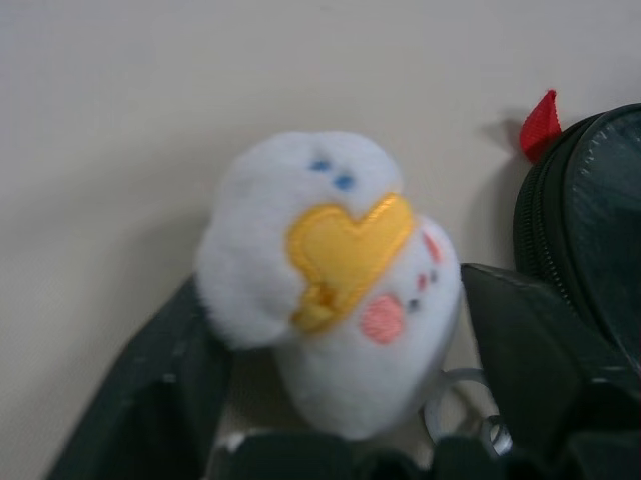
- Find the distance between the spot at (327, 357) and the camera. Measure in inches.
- about 2.9 inches
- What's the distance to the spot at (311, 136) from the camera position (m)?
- about 0.084 meters
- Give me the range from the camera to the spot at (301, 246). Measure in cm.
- about 7.1 centimeters
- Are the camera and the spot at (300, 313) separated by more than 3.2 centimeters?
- yes
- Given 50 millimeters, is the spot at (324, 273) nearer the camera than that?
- no
